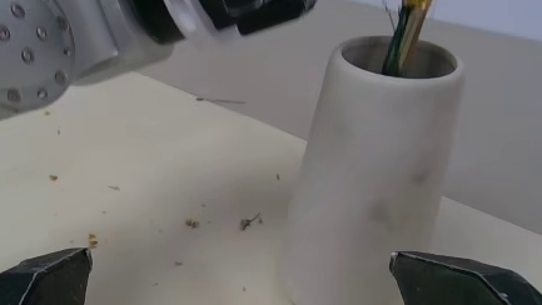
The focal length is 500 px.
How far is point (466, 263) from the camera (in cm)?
8.5
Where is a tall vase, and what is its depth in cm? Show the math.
Location: (367, 198)
Opposite edges: (304, 164), (439, 199)
Apparent size = √((439 − 304)² + (199 − 164)²) = 139 px
Real size ≈ 6.7 cm
Distance from the camera = focal length × real size / apparent size = 500 × 6.7 / 139 = 24.1 cm
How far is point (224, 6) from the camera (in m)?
0.20
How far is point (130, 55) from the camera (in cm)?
23.0
